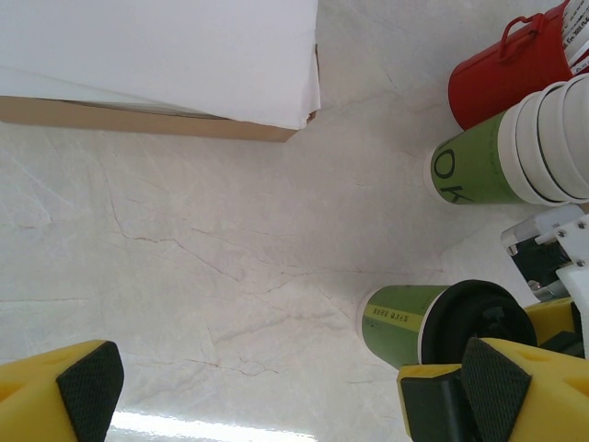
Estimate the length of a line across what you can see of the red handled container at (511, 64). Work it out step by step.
Actual size ~ 11.0 cm
Edges: (448, 95), (561, 39)
Size in the image = sqrt((561 - 448)**2 + (95 - 39)**2) = 126 px
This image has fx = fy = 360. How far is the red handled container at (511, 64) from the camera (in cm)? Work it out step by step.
Distance from the camera = focal length * actual size / size in the image = 360 * 11.0 / 126 = 31.4 cm
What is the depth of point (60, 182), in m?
0.250
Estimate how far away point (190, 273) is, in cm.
27.8
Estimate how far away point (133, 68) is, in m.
0.214
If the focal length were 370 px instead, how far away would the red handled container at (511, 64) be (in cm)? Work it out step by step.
Distance from the camera = focal length * actual size / size in the image = 370 * 11.0 / 126 = 32.3 cm
